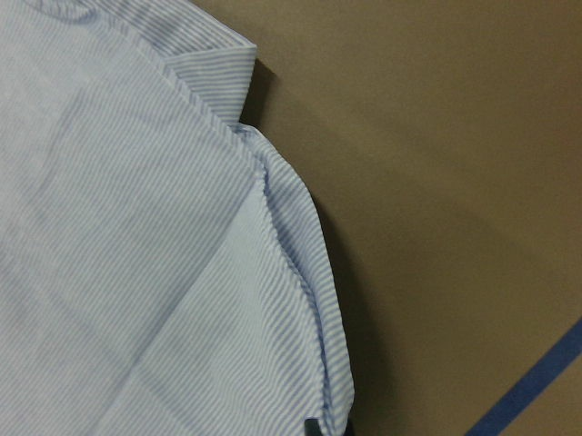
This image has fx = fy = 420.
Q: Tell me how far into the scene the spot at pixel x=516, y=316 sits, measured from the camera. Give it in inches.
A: I'd say 7.3 in.
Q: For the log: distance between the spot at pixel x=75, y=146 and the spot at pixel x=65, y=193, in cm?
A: I'd say 2.5 cm.
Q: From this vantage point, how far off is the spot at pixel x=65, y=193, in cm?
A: Roughly 22.4 cm from the viewpoint.
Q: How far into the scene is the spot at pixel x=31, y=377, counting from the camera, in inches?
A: 9.2 in or so.
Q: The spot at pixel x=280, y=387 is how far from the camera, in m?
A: That's 0.167 m.
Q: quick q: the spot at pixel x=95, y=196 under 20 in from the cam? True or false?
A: True
